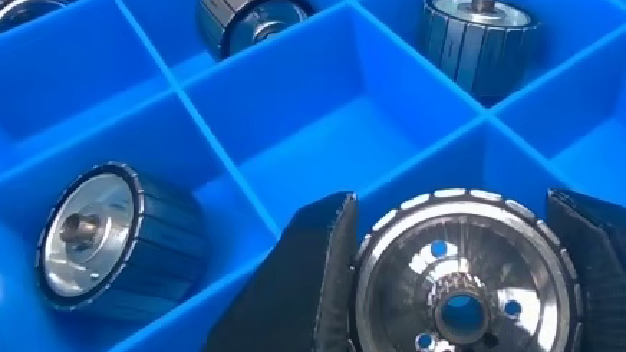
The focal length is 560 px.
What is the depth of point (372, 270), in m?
0.084
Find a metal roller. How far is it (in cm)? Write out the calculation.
Pixel: (465, 331)
Endpoints: (352, 303), (581, 320)
Span in the image = √((581 - 352)² + (320 - 303)²) = 230 px
Real span ≈ 3.3 cm
Depth = focal length × real span / span in the image = 560 × 3.3 / 230 = 8.0 cm
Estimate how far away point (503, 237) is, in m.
0.082
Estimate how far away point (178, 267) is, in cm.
13.6
